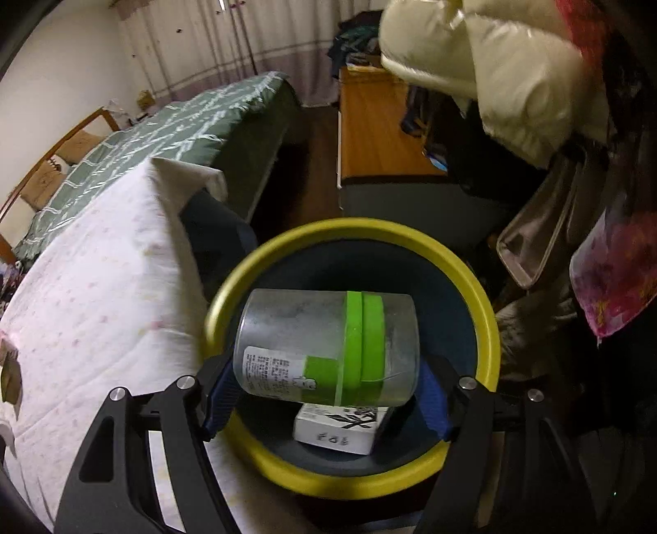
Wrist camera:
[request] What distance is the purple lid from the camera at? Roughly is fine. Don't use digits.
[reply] not in the image
[request] Find the difference in distance from the camera, the spot at pixel (215, 72) versus the spot at pixel (326, 323). Roughly is fine. Don't use digits.
[reply] one hundred eighty-eight centimetres
[request] Compute the norm of the vector from the white carton near (341, 427) to the spot at pixel (454, 295). Roughly is fine. Don't use digits.
[reply] fifteen centimetres
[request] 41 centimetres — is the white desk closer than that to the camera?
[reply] not in view
